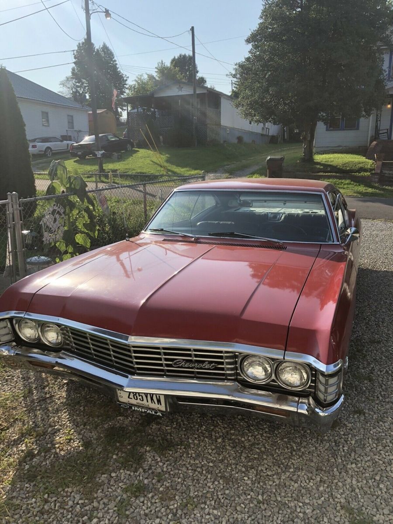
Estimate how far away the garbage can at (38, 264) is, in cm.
488.7
